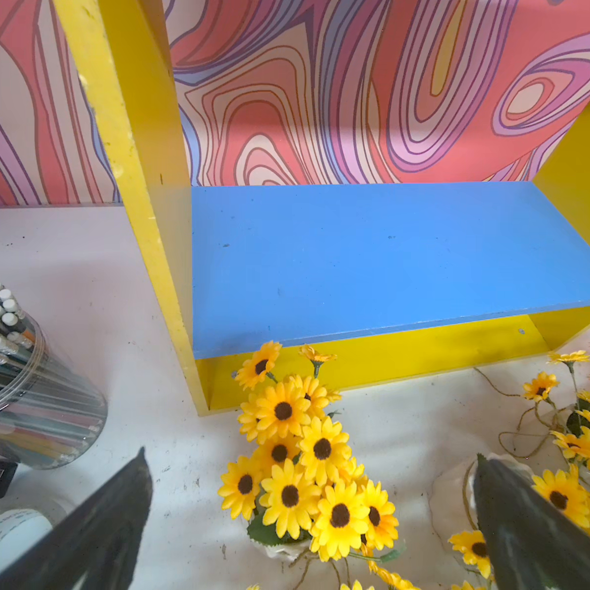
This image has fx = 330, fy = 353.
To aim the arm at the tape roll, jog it 25.7 cm left and 20.8 cm down.
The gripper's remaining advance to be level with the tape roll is 10.6 cm.
